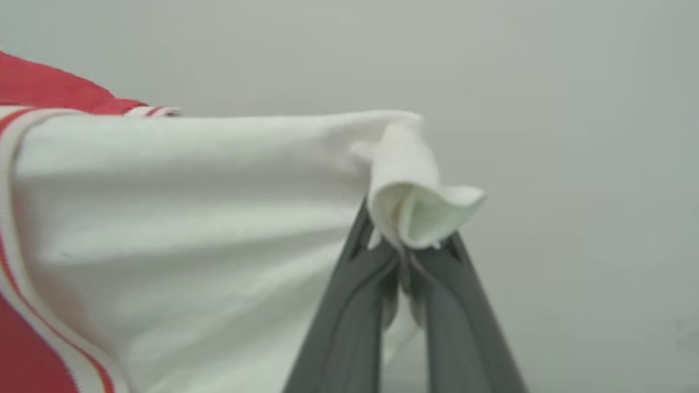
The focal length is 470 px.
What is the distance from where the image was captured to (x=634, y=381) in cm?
60.2

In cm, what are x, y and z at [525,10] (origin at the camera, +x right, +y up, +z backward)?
(18.8, 20.1, -47.1)

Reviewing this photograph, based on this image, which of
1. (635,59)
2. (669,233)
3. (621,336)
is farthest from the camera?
(621,336)

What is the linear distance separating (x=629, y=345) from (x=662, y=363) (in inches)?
2.01

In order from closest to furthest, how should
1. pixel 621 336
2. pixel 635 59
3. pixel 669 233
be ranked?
pixel 635 59 < pixel 669 233 < pixel 621 336

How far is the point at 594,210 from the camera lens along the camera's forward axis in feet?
1.740

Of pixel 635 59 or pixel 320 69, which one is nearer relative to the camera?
pixel 635 59

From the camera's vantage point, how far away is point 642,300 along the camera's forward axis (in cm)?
55.5

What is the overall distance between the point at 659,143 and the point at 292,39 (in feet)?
1.446

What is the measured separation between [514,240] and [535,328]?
13.4cm

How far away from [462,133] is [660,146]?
221 millimetres

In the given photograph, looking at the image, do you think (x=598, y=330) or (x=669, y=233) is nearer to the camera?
(x=669, y=233)

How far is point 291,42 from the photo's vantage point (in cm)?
55.9

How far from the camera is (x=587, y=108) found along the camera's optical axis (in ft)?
1.604

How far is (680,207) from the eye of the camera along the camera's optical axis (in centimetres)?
50.0

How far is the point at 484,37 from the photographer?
493mm

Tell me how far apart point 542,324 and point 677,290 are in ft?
0.561

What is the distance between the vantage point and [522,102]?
19.97 inches

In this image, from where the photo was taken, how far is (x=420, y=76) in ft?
1.736

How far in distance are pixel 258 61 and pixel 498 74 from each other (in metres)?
0.293

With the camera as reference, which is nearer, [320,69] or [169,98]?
[320,69]

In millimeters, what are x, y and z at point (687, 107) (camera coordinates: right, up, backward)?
(364, 95, -459)

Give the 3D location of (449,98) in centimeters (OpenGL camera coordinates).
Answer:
(11.6, 11.5, -52.9)
